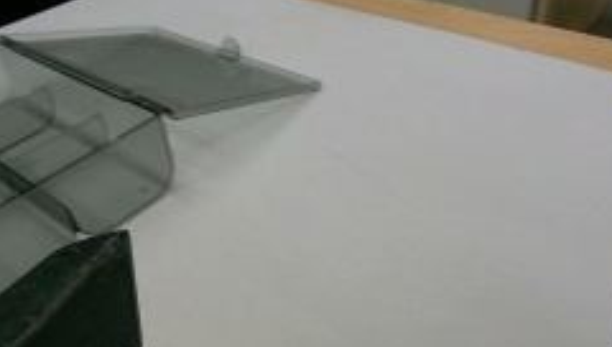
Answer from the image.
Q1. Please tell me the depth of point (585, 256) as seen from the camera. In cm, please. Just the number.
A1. 23.8

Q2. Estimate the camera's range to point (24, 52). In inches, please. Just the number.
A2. 14.2

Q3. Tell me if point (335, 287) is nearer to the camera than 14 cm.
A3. nope

